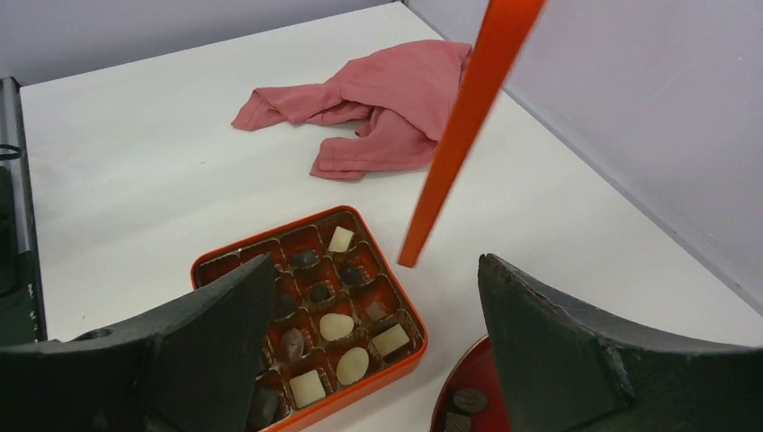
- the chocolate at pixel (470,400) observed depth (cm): 36
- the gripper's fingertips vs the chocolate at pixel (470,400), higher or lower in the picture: higher
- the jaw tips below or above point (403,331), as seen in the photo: above
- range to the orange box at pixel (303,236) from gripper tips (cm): 29
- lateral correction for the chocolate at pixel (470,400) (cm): right: 9
